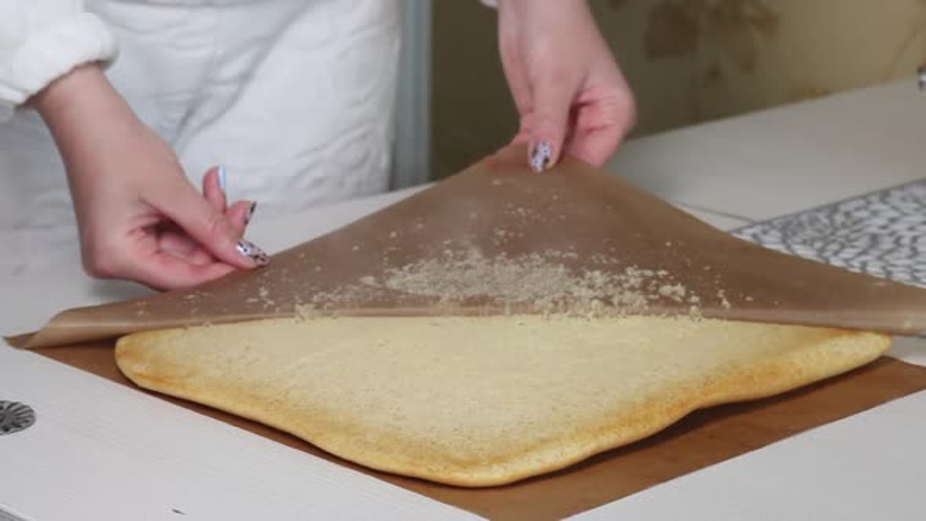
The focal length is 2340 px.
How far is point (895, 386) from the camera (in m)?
1.488
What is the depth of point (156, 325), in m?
1.529
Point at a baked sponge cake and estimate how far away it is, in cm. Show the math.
Location: (481, 385)
Opposite edges: (142, 385), (889, 341)
Size in pixels = sqrt((889 - 142)^2 + (385 - 341)^2) = 748 px
Real size: about 46.0 cm
Distance from the camera = focal length * real size / size in pixels = 2340 * 46.0 / 748 = 143.9 cm
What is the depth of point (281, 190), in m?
1.978
